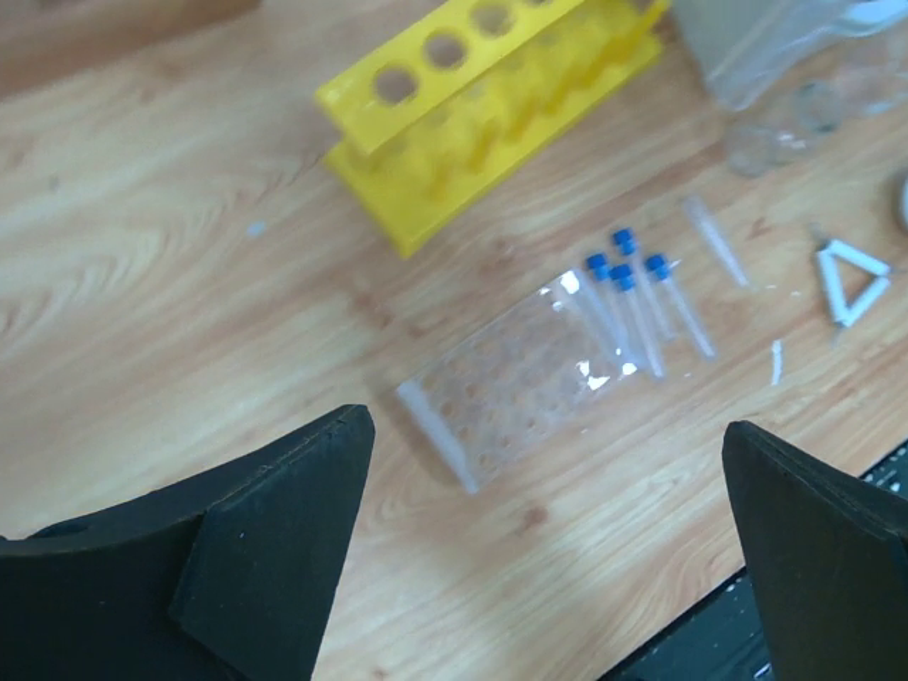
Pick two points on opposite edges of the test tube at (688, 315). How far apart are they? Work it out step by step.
True size ≈ 8.5 cm
Opposite edges: (651, 255), (714, 356)
Size in the image = √((714 - 651)² + (356 - 255)²) = 119 px
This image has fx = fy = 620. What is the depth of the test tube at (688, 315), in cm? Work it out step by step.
Distance from the camera = focal length · true size / size in the image = 620 · 8.5 / 119 = 44.3 cm
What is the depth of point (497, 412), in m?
0.39
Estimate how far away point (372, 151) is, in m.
0.29
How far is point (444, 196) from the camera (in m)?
0.38
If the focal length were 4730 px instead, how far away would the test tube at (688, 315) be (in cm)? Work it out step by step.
Distance from the camera = focal length · true size / size in the image = 4730 · 8.5 / 119 = 337.9 cm
